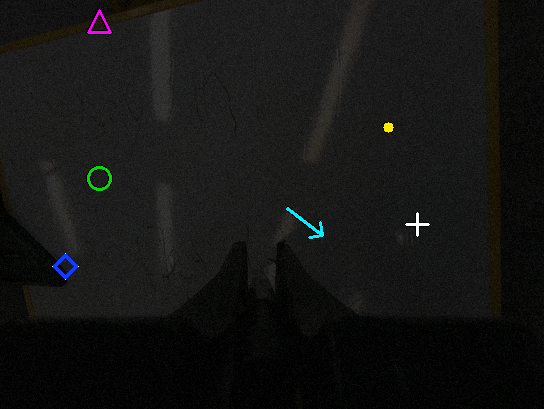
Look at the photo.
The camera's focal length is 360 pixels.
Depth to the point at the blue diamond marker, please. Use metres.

0.28 meters

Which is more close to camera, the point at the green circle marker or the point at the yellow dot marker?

the point at the yellow dot marker

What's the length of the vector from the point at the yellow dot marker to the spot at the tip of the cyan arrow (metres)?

0.07 meters

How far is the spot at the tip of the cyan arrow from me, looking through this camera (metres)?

0.21 meters

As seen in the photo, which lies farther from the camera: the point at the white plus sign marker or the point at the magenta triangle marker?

the point at the magenta triangle marker

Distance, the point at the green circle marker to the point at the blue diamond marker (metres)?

0.08 meters

